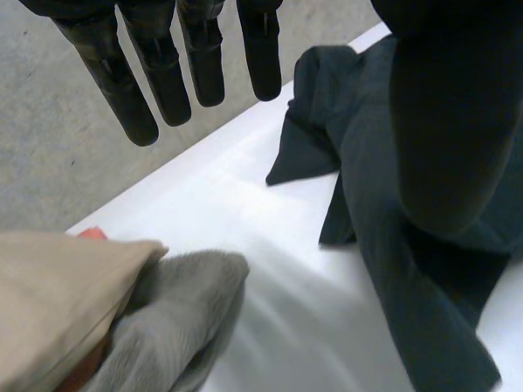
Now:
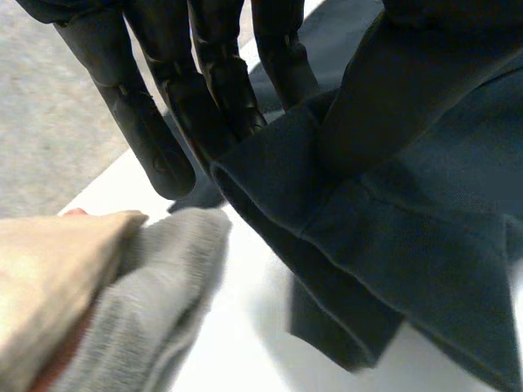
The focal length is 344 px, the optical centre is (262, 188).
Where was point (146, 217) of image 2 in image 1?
[167, 250]
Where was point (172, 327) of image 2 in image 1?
[185, 368]
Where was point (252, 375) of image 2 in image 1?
out of view
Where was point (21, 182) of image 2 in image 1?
[44, 195]
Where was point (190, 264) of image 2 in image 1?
[209, 307]
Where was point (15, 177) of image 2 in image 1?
[39, 190]
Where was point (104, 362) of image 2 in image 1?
out of view
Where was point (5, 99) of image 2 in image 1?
[46, 117]
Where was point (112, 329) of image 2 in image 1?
[130, 362]
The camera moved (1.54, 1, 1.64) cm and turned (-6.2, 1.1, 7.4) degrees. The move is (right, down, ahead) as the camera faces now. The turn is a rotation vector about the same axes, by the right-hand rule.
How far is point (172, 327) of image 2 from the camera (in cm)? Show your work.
Match in image 1: (185, 368)
Lens distortion: small
Corrected for the turn = (185, 368) rotated by (6.2, -1.1, -7.4) degrees = (203, 332)
Shift in x = 203 - 172 = 31 px
Pixels from centre = 203 - 262 = -59 px
Depth = (focal length * move right - pixels from centre * move ahead) / shift = (344 * 1.54 - (-59) * 1.64) / 31 = (529.76 - (-96.76)) / 31 = 626.52 / 31 = 20.2 cm
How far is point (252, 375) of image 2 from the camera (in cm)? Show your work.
Match in image 1: out of view, so can't triangulate
Depth by eye: about 19.1 cm
